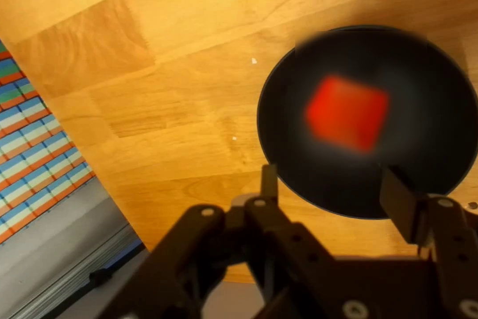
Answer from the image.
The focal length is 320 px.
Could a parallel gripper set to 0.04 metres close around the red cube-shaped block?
Nope

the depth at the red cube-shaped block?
0.30 metres

